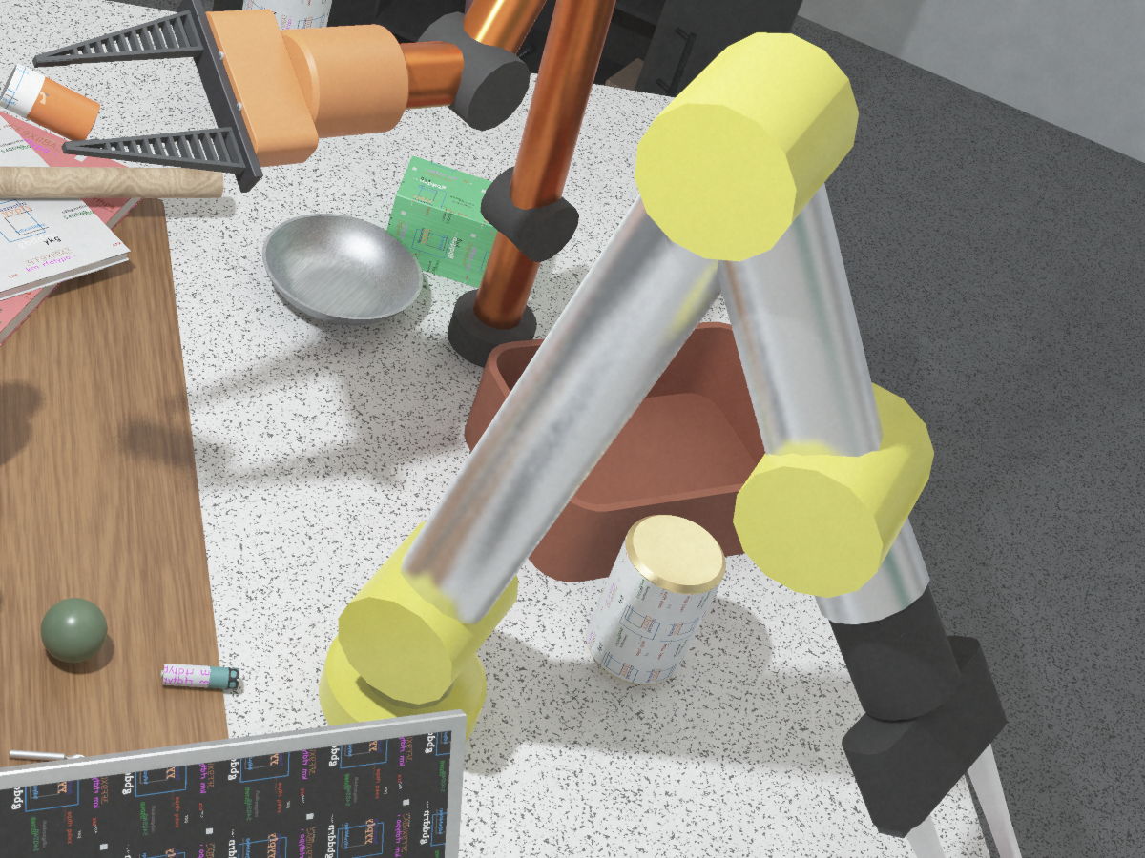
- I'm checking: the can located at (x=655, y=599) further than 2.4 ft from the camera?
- yep
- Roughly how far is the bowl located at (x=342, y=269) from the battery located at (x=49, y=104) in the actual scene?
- Around 2 ft, point to point.
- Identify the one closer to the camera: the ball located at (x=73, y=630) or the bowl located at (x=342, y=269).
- The ball is closest.
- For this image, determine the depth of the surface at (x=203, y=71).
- Its depth is about 4 ft.
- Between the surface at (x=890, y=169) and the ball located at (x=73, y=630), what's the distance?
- Estimated: 9 ft.
